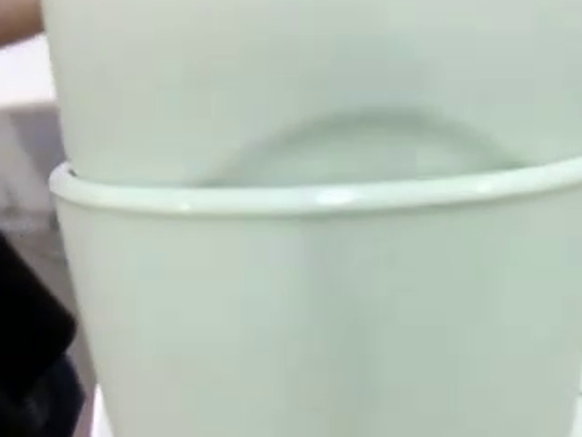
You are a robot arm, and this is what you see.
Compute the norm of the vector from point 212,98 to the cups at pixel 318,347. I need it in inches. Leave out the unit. 1.1
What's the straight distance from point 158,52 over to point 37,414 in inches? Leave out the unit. 23.4
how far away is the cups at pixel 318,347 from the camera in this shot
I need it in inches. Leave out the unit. 2.7
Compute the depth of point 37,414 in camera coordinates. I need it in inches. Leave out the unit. 22.8
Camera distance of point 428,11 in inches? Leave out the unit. 2.4
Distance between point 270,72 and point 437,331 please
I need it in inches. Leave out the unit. 1.3
